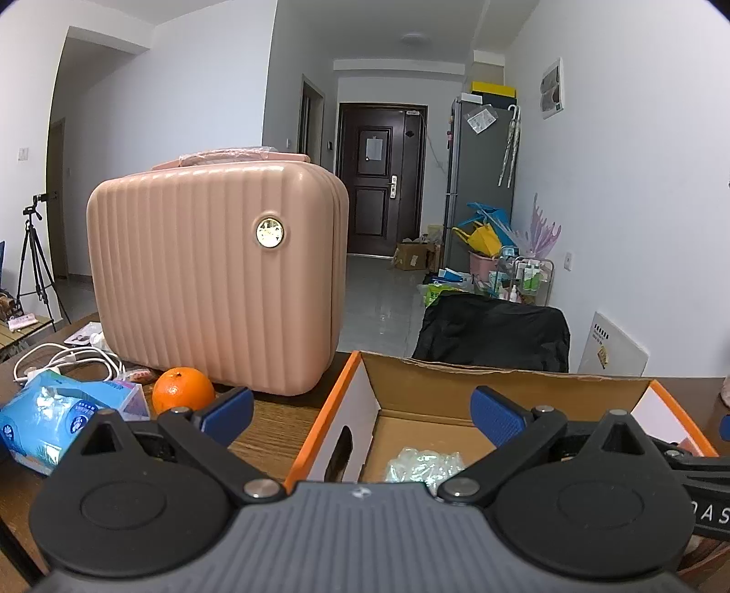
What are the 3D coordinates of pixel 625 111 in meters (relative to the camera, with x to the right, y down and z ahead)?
(1.039, -0.768, 0.882)

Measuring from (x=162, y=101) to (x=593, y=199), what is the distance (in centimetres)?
325.8

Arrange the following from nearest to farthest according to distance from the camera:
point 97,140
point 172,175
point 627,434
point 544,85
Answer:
point 627,434 → point 172,175 → point 544,85 → point 97,140

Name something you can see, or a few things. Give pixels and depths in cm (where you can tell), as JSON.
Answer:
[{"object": "blue tissue pack", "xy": [59, 418]}, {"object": "pink ribbed case", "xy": [215, 274], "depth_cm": 29.7}, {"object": "open cardboard box", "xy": [413, 381], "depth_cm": 31.6}, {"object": "clear crinkly bag", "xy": [422, 463]}]

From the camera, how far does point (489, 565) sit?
0.038m

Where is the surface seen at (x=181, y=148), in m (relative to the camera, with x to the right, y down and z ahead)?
(-1.517, -1.312, 2.349)

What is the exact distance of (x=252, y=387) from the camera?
0.335 metres

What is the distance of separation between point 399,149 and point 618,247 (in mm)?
3677

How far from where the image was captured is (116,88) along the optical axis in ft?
7.214

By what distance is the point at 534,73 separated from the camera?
1.863 m

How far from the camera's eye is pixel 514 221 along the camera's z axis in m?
2.516

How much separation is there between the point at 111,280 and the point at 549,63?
2.478 metres

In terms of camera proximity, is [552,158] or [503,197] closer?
[552,158]

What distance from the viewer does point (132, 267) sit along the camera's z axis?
1.006 feet

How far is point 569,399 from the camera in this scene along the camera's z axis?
0.952ft

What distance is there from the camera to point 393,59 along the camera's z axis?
11.459 feet

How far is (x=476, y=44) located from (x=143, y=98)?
3.258m

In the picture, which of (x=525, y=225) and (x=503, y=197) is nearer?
(x=525, y=225)
